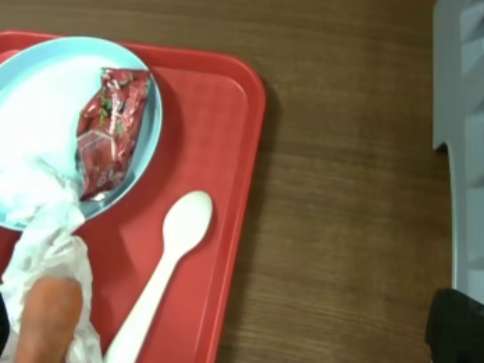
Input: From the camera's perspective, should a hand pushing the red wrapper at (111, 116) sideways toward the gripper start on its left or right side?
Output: Left.
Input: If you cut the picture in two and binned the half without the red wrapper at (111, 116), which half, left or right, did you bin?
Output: Right.
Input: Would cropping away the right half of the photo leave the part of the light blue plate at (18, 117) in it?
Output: Yes.
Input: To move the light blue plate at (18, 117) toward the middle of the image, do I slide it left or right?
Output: Right.
